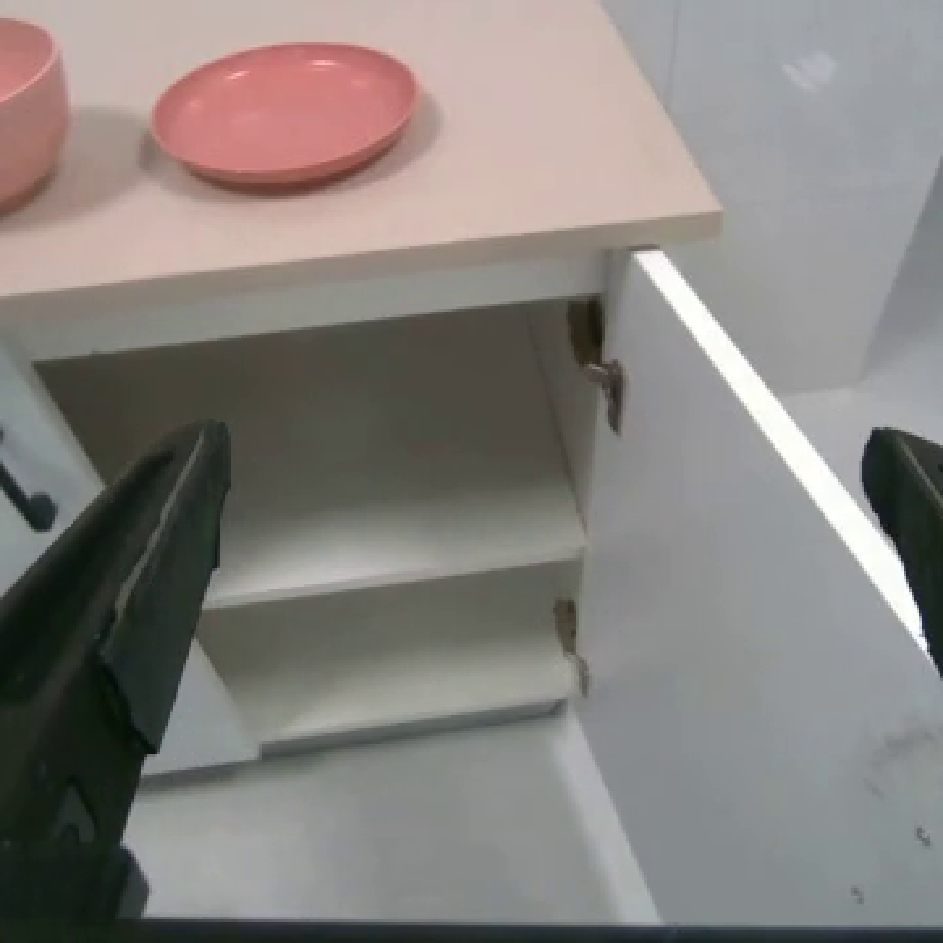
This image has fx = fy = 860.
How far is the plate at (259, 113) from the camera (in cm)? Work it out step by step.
Actual size ≈ 16.9 cm
Edge pixels: (153, 113), (412, 113)
Size in pixels = 412 − 153 = 259 px
Distance from the camera = focal length × actual size ÷ size in pixels = 860 × 16.9 ÷ 259 = 56.1 cm
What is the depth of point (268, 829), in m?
1.050
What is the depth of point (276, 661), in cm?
105.9
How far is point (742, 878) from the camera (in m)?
0.631
